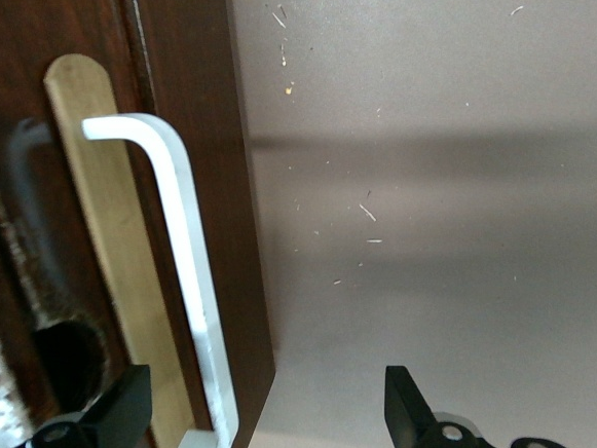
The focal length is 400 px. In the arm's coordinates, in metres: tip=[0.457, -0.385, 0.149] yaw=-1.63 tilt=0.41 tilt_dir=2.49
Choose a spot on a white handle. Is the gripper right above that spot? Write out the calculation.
White handle: pixel (201, 447)
Spot straight below the gripper: (327, 223)
Offset right in the image ~ -0.033 m
Offset up in the image ~ -0.048 m
Image right, in the arm's axes = (cos(yaw), sin(yaw)) = (cos(-1.63), sin(-1.63)) = (-0.059, -0.998)
Image up, in the arm's axes = (-sin(yaw), cos(yaw)) = (0.998, -0.059)
Move = offset right * image right + offset up * image up = -0.033 * (-0.059, -0.998) + (-0.048) * (0.998, -0.059) = (-0.046, 0.036) m
New position = tip + move = (0.457, -0.385) + (-0.046, 0.036) = (0.411, -0.349) m
Distance to move = sqrt((-0.046)**2 + 0.036**2) = 0.058 m
Lined up (within 0.02 m)? 0.058 >= 0.02, so no
